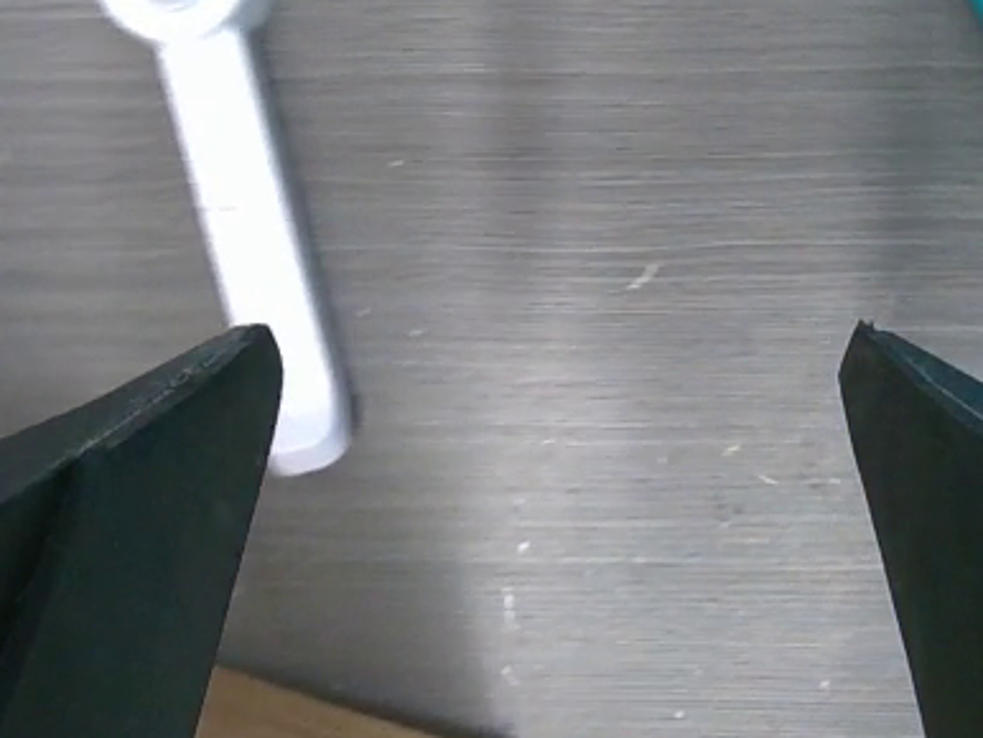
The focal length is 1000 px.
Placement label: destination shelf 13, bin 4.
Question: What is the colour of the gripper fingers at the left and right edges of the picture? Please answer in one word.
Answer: Black

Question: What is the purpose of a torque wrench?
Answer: Tightening fasteners to a specified torque

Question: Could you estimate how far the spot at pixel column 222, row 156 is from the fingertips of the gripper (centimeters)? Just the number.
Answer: 24.6

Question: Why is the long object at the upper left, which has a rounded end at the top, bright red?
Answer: The long object at the upper left is not red; it is white.

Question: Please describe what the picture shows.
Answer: The picture shows two dark gripper fingers above a grey, streaked surface, with a long white object at the upper left, part of a brown object at the bottom left and a sliver of teal in the upper right corner.

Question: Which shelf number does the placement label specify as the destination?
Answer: The placement label specifies shelf 13.

